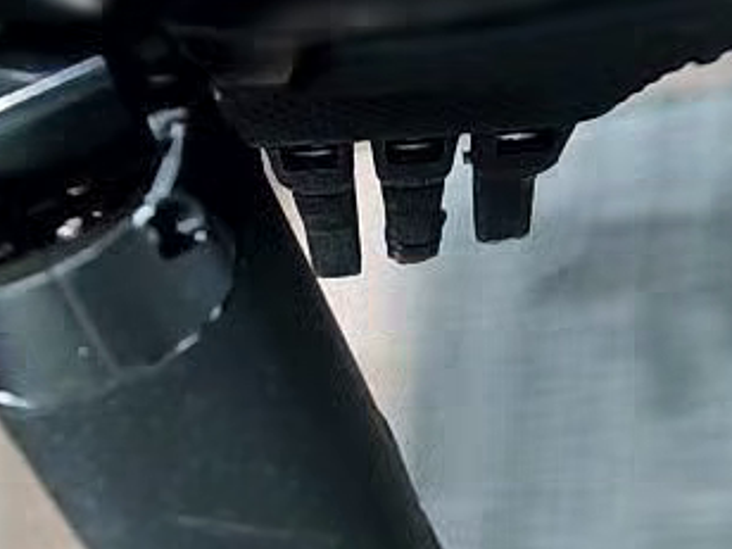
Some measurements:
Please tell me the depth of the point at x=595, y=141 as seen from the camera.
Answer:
633 mm from the camera.
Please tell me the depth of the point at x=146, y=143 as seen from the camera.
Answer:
59 mm from the camera.
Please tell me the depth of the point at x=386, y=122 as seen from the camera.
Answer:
75 mm from the camera.
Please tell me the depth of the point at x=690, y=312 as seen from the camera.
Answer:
584 mm from the camera.
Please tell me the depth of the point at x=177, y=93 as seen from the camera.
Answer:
60 mm from the camera.
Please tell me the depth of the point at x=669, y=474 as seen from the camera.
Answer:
580 mm from the camera.
